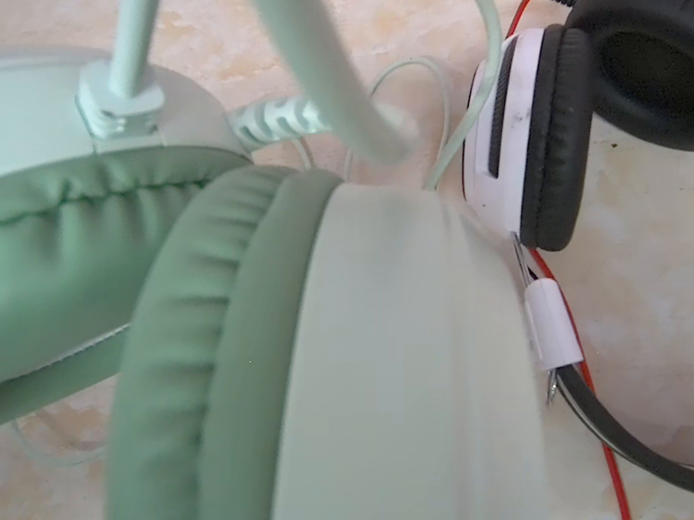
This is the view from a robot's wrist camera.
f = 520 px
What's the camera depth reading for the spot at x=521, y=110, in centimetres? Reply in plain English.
It's roughly 20.5 cm from the lens.

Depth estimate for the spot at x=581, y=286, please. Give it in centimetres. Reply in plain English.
Roughly 26.4 cm from the viewpoint.

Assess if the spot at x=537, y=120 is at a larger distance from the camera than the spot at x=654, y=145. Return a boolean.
False

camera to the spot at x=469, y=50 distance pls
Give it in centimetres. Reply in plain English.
Looks like 34.4 cm.

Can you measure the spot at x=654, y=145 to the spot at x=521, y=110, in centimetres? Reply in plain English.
roughly 12.6 cm

